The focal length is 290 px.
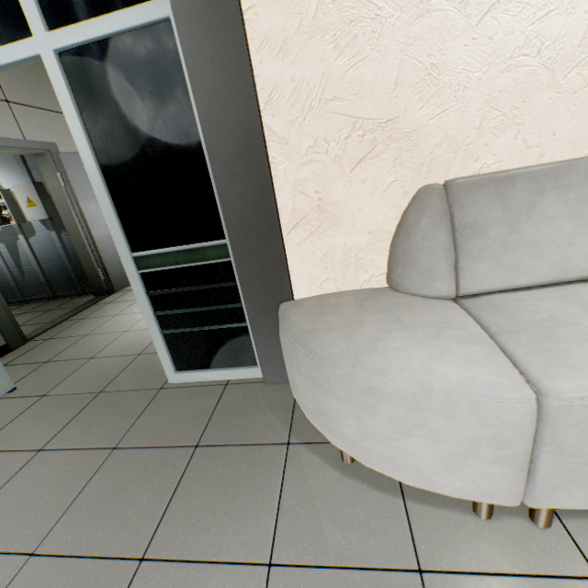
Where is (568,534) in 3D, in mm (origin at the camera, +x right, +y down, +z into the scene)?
(907, 794, 972)

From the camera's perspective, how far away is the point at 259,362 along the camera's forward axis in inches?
74.7

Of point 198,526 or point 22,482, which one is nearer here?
point 198,526

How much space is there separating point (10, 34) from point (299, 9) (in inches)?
56.2

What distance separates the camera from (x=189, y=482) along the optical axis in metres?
1.38

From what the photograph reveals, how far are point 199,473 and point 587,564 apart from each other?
144 cm

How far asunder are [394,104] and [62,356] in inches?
135

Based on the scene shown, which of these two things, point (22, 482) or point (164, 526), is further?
point (22, 482)

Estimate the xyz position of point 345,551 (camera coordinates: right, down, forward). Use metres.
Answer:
(0.18, 0.90, 1.03)

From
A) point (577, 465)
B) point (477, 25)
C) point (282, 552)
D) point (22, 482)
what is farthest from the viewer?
point (22, 482)

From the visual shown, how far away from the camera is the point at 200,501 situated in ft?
4.22

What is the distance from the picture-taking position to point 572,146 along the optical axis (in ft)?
4.26

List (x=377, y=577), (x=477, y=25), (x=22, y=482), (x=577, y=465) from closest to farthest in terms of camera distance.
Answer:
(x=577, y=465), (x=377, y=577), (x=477, y=25), (x=22, y=482)

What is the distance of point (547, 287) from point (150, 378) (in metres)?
2.49

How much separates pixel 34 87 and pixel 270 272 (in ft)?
15.2

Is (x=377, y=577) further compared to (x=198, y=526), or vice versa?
(x=198, y=526)

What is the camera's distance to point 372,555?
1.01 meters

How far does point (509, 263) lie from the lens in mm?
1226

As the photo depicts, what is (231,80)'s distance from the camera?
52.0 inches

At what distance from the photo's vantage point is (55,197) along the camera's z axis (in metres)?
4.08

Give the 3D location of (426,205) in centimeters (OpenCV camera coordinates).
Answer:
(59, -39, 130)

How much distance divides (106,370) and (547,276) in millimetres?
3005

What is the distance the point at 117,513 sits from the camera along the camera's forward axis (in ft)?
4.26
